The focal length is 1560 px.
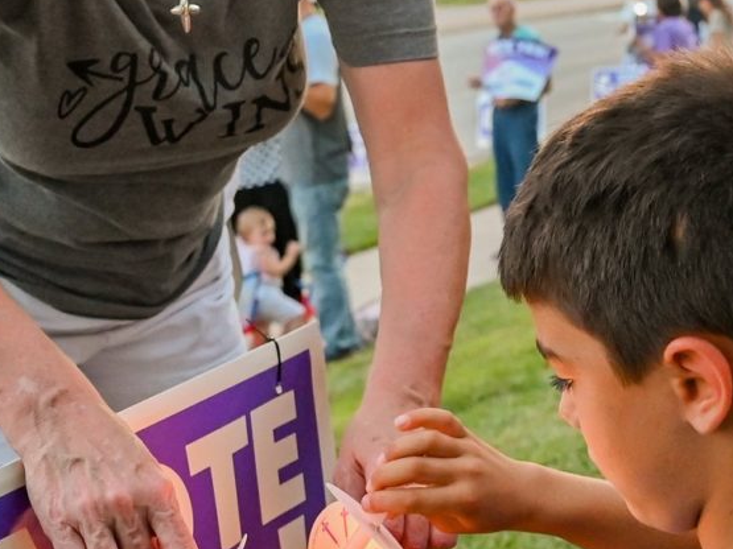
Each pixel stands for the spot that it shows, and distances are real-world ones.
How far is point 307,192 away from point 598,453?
788 centimetres

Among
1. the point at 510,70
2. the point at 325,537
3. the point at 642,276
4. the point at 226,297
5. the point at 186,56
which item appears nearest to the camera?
the point at 642,276

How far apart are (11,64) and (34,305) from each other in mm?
369

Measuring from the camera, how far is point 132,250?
2191mm

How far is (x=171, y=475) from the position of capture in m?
1.69

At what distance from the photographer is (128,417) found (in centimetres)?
182

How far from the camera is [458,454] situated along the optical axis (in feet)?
5.97

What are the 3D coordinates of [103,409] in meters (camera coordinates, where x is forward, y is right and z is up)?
(1.59, -0.26, -0.14)

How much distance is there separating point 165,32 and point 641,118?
0.81 metres

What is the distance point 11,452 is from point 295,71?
0.64m

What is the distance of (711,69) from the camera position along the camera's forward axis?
4.62 feet

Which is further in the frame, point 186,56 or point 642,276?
point 186,56

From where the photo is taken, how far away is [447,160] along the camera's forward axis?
2.11 meters

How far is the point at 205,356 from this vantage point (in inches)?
94.0

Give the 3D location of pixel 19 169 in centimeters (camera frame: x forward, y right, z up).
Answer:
(208, -45, 14)

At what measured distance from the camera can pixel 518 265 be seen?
145 cm

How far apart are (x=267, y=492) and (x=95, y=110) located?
553 millimetres

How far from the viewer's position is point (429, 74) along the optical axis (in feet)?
7.02

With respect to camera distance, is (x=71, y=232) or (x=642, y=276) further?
(x=71, y=232)

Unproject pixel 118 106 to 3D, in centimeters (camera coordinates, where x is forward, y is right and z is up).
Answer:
(199, -31, 21)

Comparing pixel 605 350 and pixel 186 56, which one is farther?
pixel 186 56

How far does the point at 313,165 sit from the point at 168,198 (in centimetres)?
712

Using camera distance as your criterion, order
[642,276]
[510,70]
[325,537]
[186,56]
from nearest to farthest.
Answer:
[642,276] → [325,537] → [186,56] → [510,70]
